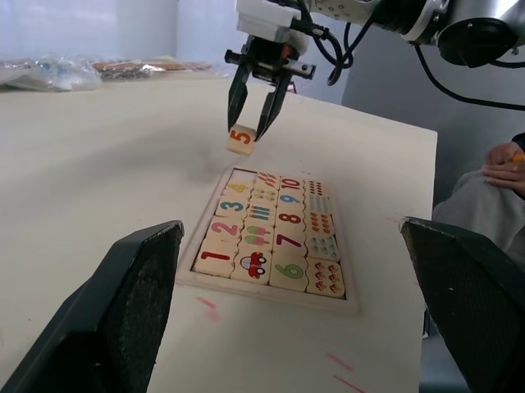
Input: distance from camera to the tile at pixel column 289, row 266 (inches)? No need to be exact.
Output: About 10 in.
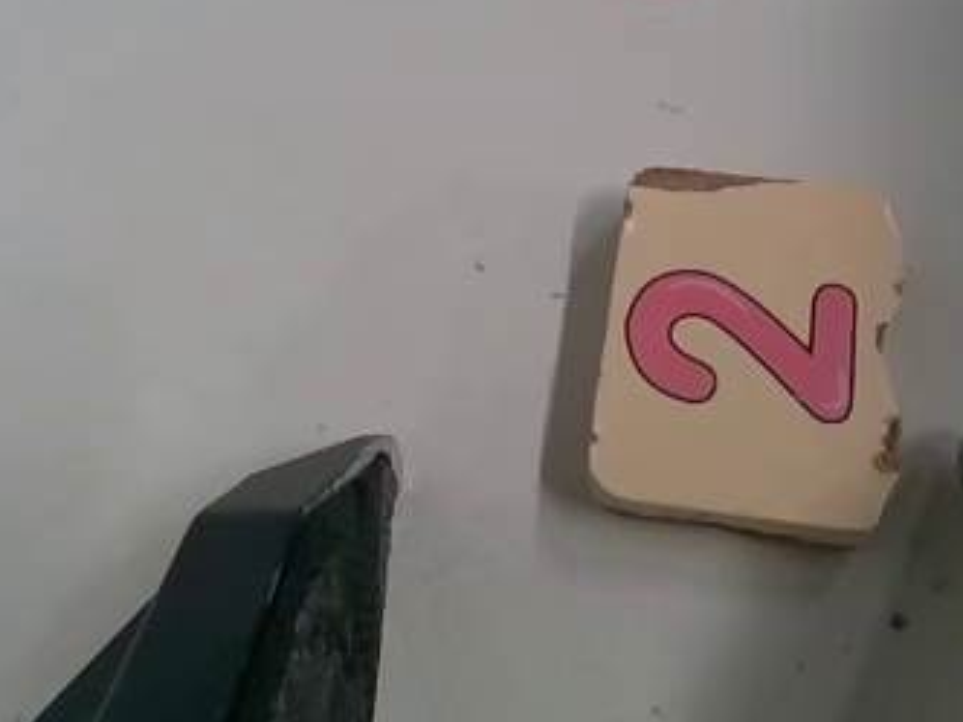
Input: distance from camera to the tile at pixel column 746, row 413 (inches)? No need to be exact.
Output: About 4 in.
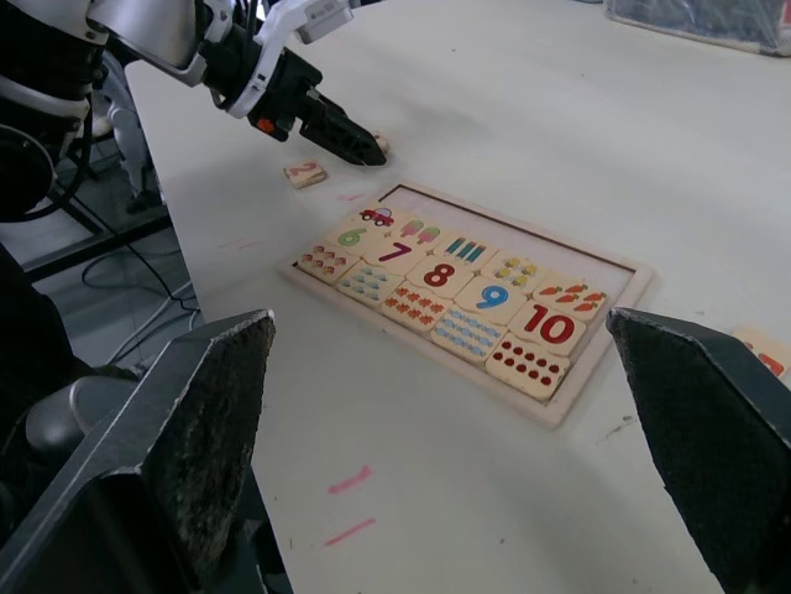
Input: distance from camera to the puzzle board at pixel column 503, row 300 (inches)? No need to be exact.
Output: About 11 in.
